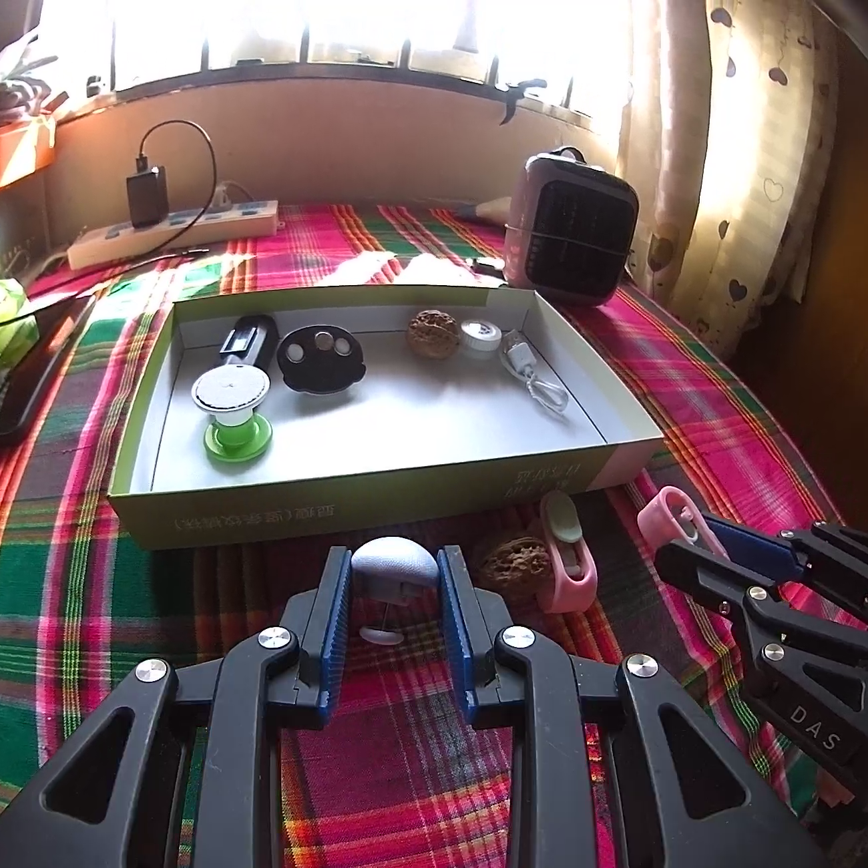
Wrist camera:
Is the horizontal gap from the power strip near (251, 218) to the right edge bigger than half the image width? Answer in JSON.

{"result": "yes"}

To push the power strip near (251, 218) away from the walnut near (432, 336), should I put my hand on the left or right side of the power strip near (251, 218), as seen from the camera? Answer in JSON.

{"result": "right"}

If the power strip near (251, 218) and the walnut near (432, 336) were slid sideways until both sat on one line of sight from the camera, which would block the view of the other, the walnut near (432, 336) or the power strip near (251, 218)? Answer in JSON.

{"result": "the walnut"}

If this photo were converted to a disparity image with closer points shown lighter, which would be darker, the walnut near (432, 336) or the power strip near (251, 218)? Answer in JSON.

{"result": "the power strip"}

